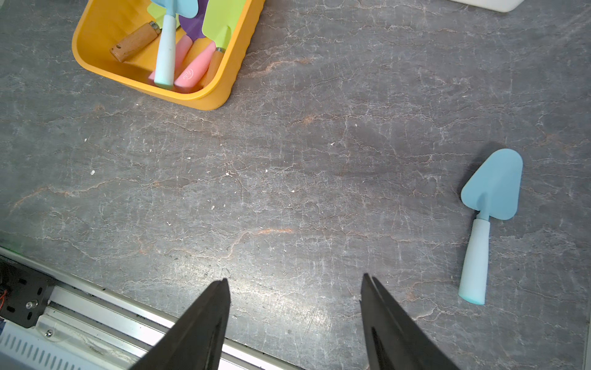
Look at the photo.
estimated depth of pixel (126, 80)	30 centimeters
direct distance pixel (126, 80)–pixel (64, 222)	25 centimeters
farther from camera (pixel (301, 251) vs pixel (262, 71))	pixel (262, 71)
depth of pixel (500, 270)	29 centimeters
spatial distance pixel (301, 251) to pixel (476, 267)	23 centimeters
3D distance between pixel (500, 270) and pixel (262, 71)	46 centimeters
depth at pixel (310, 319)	30 centimeters
